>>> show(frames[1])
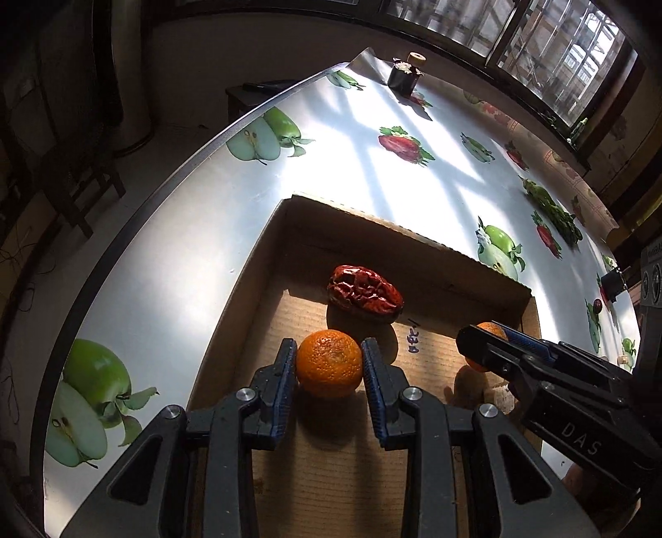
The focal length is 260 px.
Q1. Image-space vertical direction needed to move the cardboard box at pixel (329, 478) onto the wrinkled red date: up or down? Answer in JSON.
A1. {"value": "up"}

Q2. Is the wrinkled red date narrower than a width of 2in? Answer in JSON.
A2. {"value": true}

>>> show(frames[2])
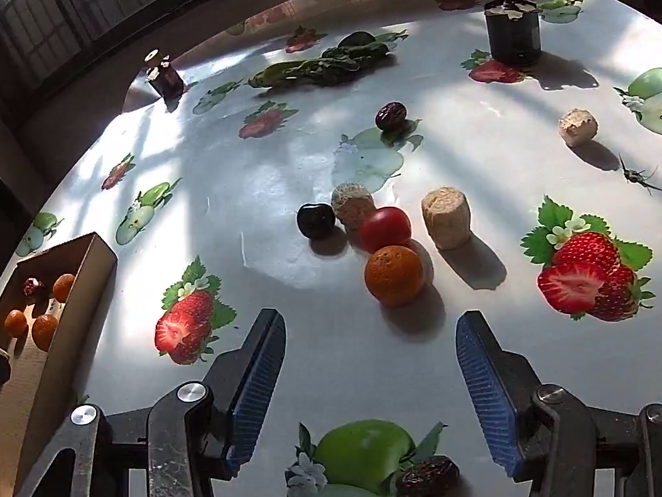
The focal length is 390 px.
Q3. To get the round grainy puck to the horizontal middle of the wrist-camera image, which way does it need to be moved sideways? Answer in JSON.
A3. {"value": "left"}

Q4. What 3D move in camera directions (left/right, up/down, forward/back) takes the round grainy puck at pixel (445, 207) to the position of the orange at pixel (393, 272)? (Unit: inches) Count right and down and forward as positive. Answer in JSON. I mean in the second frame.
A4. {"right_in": -1.2, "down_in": 1.4, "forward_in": -0.4}

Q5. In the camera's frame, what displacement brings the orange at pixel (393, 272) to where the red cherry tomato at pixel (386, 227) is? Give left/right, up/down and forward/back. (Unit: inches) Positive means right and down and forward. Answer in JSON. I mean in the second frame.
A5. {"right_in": -0.1, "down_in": -0.9, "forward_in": 0.9}

